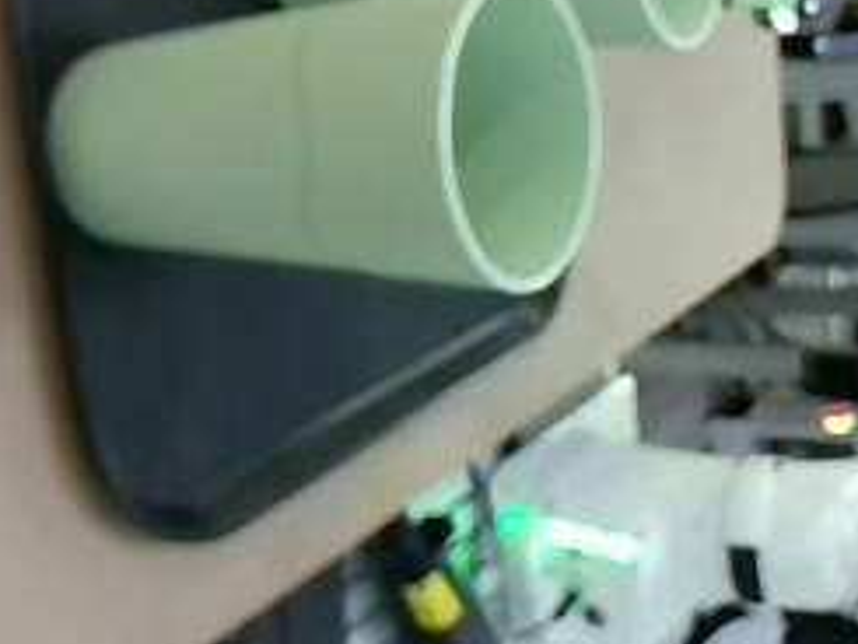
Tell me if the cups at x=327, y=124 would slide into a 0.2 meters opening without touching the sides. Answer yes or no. Yes.
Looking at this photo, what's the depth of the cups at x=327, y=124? From the viewpoint of this photo, the cups at x=327, y=124 is 0.320 meters away.
